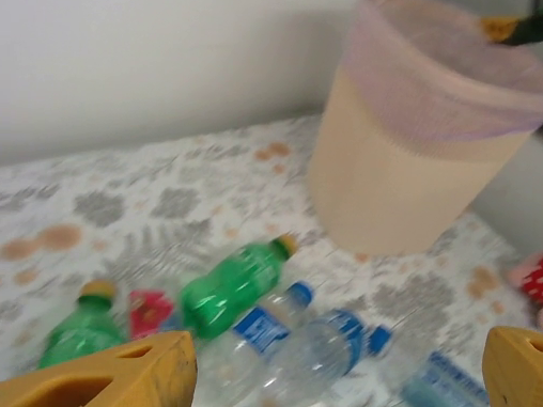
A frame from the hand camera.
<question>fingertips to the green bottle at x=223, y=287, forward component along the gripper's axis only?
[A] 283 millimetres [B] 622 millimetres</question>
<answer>A</answer>
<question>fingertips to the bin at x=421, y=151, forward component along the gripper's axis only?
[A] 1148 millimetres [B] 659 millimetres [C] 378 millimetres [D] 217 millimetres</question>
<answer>C</answer>
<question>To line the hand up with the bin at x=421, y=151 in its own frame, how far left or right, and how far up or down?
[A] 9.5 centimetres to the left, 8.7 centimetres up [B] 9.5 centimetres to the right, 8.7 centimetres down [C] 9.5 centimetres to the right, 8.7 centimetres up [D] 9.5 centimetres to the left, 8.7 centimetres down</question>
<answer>B</answer>
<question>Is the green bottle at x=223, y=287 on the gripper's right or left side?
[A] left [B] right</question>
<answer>A</answer>
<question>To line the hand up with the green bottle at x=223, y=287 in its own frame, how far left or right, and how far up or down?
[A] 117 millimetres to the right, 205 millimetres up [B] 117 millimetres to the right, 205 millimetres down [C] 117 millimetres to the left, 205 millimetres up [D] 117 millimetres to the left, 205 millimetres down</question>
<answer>D</answer>
